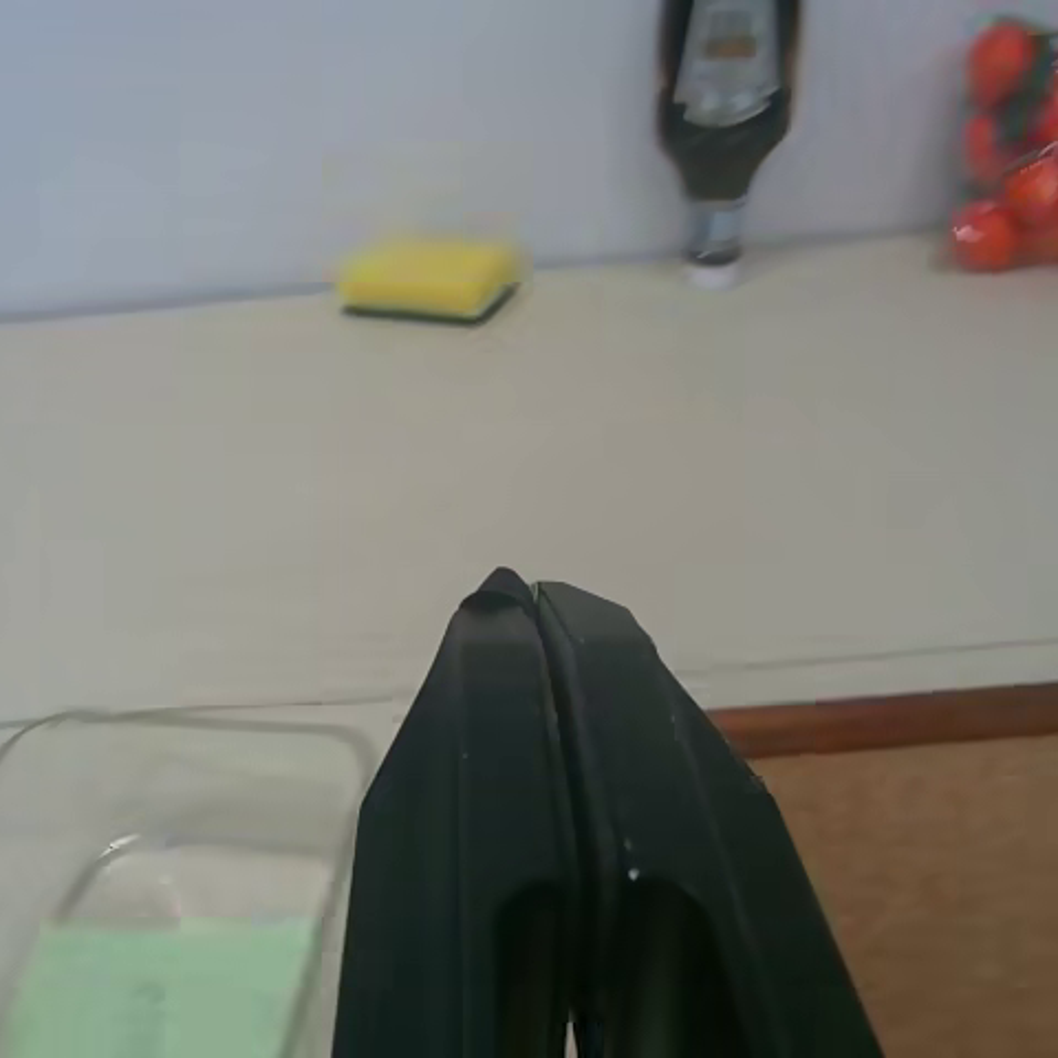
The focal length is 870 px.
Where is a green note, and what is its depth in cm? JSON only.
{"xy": [201, 990], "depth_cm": 21.9}
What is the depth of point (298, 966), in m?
0.224
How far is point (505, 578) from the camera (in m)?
0.101
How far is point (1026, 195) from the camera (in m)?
0.511
